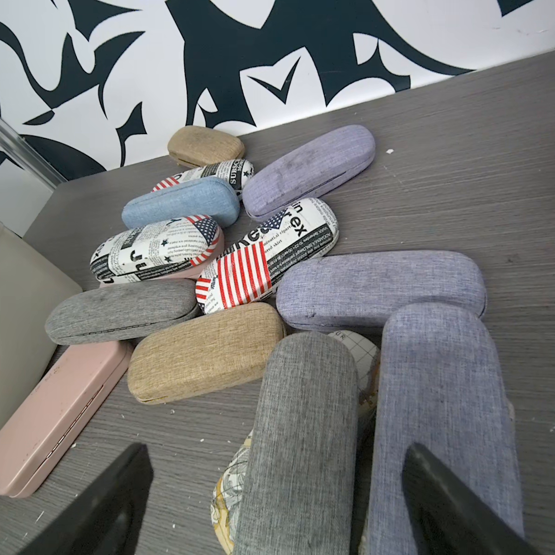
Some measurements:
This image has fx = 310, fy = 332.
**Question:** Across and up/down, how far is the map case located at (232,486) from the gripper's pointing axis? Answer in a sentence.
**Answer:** Aligning the claw with the map case located at (232,486) in gripper coordinates takes 3.2 centimetres to the left and 11.5 centimetres down.

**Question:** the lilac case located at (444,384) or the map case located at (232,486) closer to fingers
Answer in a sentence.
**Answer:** It's the lilac case.

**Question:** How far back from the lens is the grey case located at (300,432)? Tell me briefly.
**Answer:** Maybe 16.7 centimetres.

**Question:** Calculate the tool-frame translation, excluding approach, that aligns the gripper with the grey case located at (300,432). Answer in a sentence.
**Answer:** The in-plane displacement from the gripper axis to the grey case located at (300,432) amounts to 1.0 centimetres to the right and 5.5 centimetres down.

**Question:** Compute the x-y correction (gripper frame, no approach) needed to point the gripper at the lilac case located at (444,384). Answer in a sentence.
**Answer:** It's 8.3 centimetres to the right and 2.7 centimetres down.

